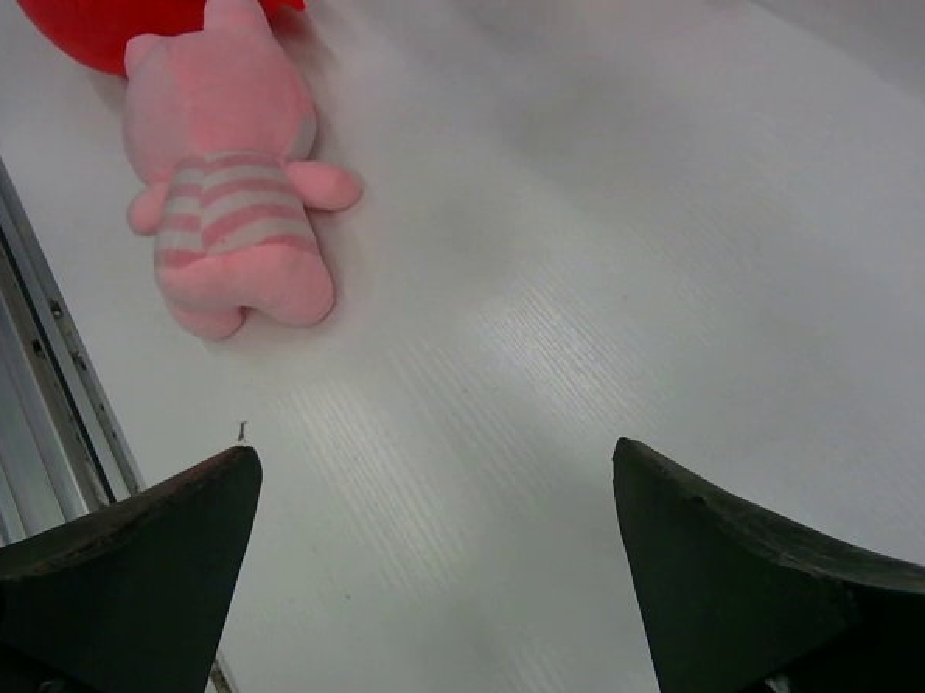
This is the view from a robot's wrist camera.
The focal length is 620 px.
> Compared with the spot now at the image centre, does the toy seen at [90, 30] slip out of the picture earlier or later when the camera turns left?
later
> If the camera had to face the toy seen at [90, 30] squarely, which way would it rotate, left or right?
left
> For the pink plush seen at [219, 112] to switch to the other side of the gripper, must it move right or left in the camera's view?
right
